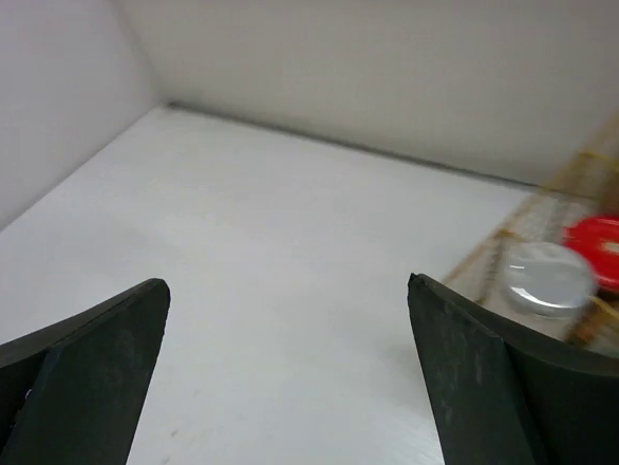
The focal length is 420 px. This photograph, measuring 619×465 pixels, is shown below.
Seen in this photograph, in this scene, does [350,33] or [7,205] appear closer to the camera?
[350,33]

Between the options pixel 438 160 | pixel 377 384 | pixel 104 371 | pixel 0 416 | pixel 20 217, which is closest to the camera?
pixel 0 416

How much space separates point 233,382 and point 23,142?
59.5 cm

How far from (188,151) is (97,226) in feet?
0.68

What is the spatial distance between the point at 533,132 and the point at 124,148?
71.1 cm

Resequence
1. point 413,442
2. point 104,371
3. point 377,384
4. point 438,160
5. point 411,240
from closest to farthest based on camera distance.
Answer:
point 104,371 → point 413,442 → point 377,384 → point 411,240 → point 438,160

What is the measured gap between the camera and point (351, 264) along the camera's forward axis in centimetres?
54.0

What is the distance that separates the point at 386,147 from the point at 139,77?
1.784 feet

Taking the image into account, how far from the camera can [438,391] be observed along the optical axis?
118mm

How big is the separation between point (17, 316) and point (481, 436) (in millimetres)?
662

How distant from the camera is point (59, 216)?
0.71 metres

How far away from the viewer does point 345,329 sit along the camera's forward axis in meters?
0.48

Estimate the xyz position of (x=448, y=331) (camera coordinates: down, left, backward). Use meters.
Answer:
(0.026, -0.036, -0.110)

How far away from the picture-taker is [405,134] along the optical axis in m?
0.66

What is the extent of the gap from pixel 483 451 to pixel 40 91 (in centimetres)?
86.3

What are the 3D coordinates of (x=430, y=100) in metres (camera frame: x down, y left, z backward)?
(-0.187, -0.172, -0.595)

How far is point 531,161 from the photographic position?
22.73 inches

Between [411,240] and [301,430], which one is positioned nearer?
[301,430]

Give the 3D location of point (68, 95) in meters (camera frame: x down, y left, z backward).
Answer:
(-0.254, 0.448, -0.759)

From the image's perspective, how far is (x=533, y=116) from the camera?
0.53m

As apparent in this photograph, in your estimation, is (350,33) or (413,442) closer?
(413,442)

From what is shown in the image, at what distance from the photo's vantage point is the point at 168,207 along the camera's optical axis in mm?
673

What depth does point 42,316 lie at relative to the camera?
56.6 cm
